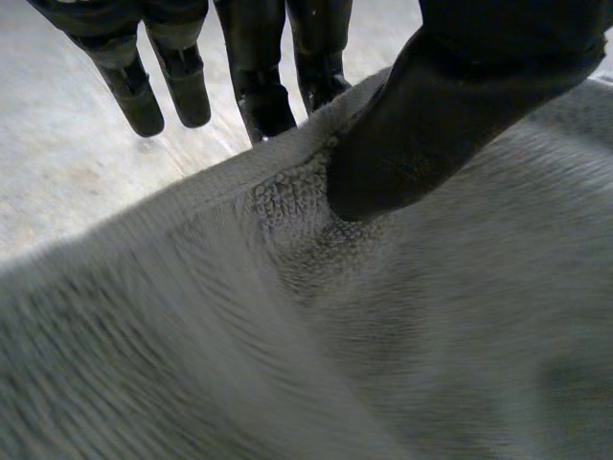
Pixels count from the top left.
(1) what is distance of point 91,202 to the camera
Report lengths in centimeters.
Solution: 68.8 cm or so.
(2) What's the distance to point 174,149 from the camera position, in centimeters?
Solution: That's 78.3 cm.
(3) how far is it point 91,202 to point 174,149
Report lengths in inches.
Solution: About 7.7 in.
